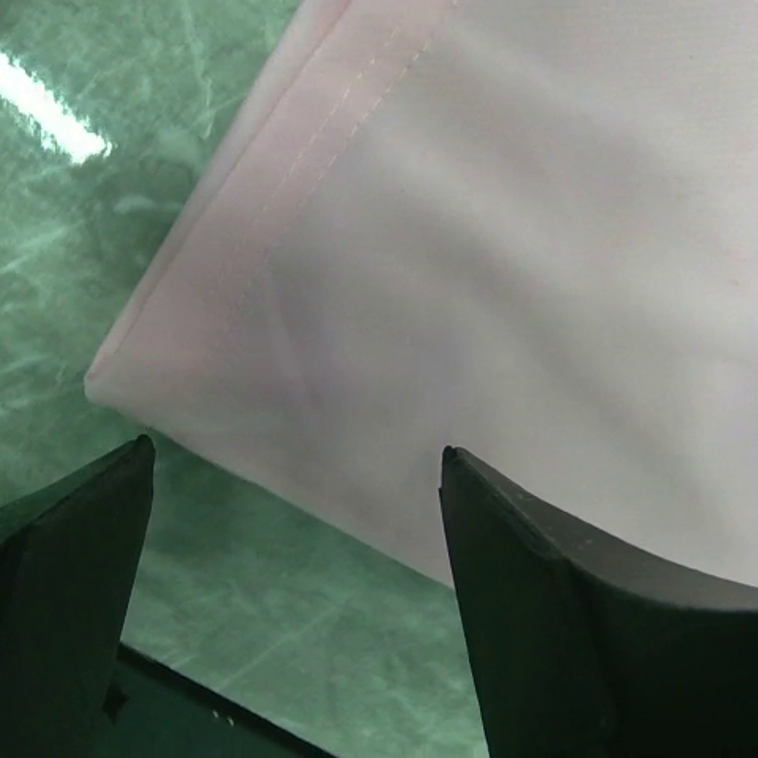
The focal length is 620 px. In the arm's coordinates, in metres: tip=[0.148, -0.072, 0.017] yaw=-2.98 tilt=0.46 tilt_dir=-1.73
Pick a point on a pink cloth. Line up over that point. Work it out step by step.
Pink cloth: at (520, 232)
Where the gripper would land: (290, 430)
Error right in the picture ≈ 0.055 m
Error up in the picture ≈ 0.050 m
Picture right, in the arm's axes = (cos(yaw), sin(yaw)) = (cos(-2.98), sin(-2.98)) = (-0.987, -0.161)
Picture up, in the arm's axes = (-sin(yaw), cos(yaw)) = (0.161, -0.987)
Move = error right × picture right + error up × picture up = 0.055 × (-0.987, -0.161) + 0.050 × (0.161, -0.987) = (-0.046, -0.058) m
New position = tip + move = (0.148, -0.072) + (-0.046, -0.058) = (0.102, -0.130) m
Distance to move = √((-0.046)² + (-0.058)²) = 0.074 m
Lined up before moving (within 0.02 m)? 0.074 ≥ 0.02, so no
